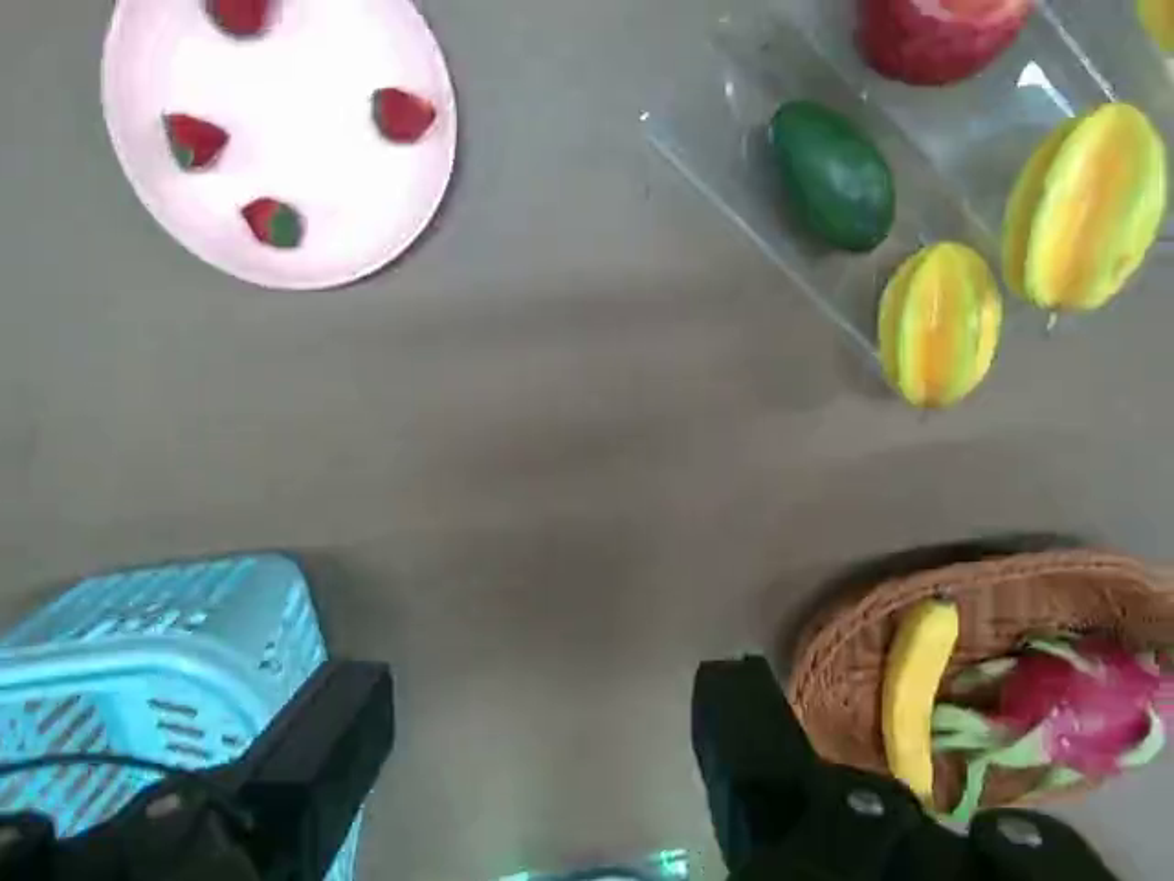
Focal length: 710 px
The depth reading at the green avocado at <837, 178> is 40.0 cm.
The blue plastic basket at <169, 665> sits 35.1 cm from the camera.
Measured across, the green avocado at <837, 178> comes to 5.6 cm.
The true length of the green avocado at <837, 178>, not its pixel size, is 9.1 cm.
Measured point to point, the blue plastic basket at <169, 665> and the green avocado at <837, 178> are 43.9 cm apart.
